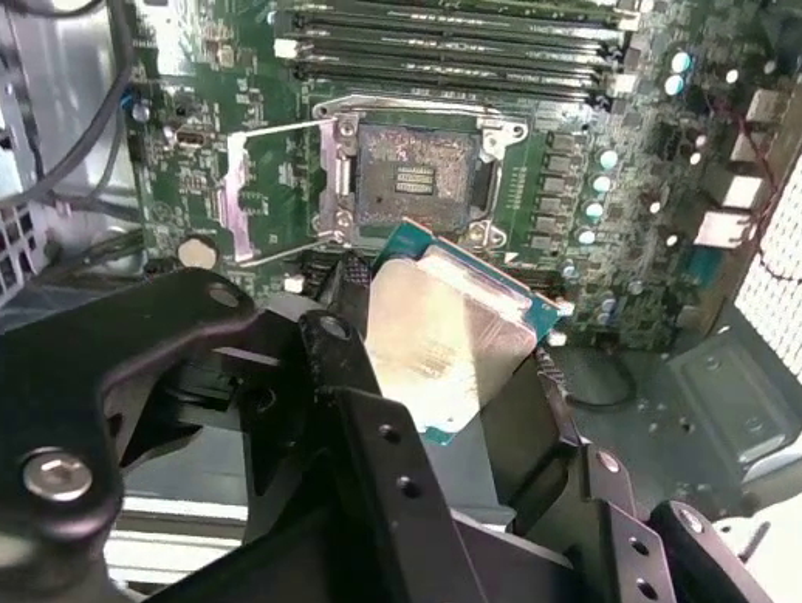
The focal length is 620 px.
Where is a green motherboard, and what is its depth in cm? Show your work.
Location: (544, 132)
Opposite edges: (138, 175), (703, 175)
Apparent size = 703 - 138 = 565 px
Actual size ~ 28.5 cm
Depth = focal length * actual size / apparent size = 620 * 28.5 / 565 = 31.3 cm
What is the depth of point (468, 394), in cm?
15.5
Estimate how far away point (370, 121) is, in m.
0.29
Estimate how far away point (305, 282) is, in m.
0.33
